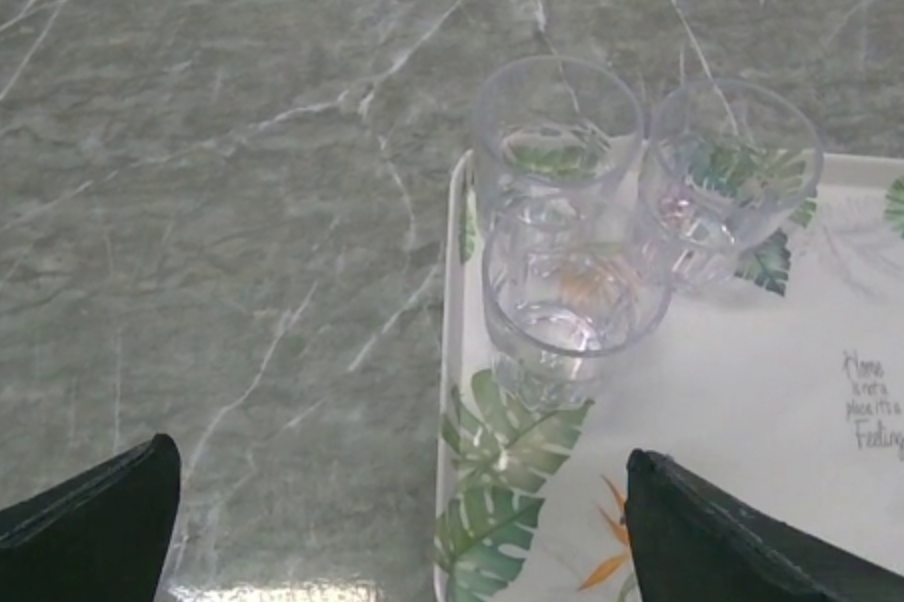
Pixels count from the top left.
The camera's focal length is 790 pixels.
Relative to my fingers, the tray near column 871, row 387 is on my right.
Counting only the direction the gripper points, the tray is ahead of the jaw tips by 7 in.
